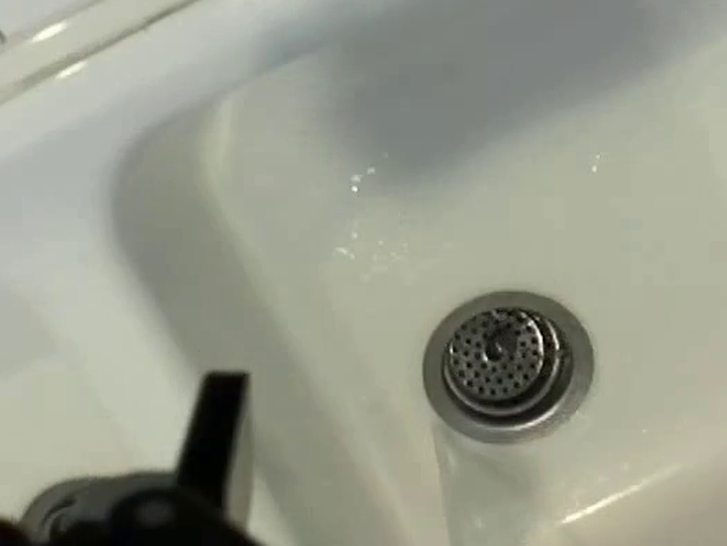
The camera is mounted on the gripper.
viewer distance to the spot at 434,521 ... 72 cm
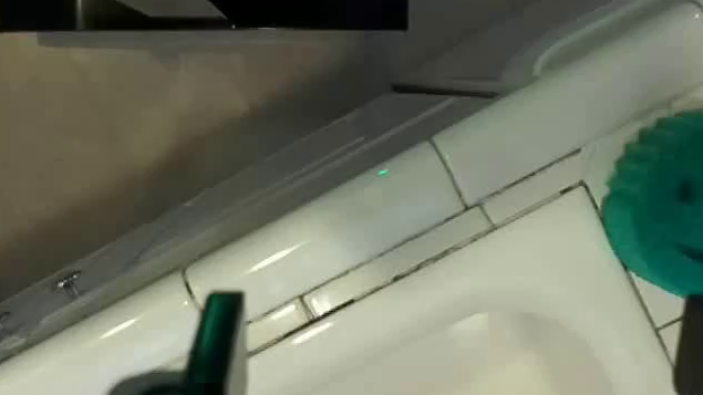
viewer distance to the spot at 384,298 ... 45 cm
